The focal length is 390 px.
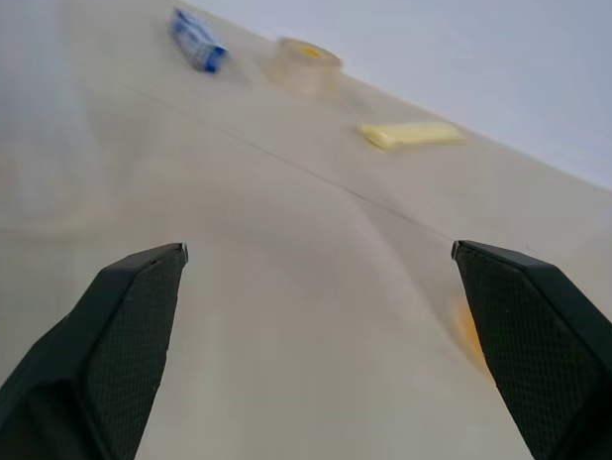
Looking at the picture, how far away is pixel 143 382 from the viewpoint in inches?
2.85

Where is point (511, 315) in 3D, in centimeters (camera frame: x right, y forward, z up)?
(4.0, 7.6, -1.7)

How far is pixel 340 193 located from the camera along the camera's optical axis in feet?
1.23

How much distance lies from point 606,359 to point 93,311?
79mm

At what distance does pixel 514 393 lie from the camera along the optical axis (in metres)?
0.08

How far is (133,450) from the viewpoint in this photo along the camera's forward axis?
0.225 feet

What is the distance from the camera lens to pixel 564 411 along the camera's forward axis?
0.06 m

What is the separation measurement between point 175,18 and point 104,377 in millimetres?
619

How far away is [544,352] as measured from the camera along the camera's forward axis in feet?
0.22

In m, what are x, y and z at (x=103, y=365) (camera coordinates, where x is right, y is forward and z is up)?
(-0.031, 0.059, -0.021)

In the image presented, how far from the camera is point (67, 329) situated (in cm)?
6.0

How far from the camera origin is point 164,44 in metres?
0.54

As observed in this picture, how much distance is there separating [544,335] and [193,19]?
0.62m

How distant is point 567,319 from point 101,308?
7.7 centimetres

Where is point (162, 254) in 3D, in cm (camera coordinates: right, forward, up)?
(-3.2, 8.7, -0.5)

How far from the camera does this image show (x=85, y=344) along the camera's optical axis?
2.28 inches
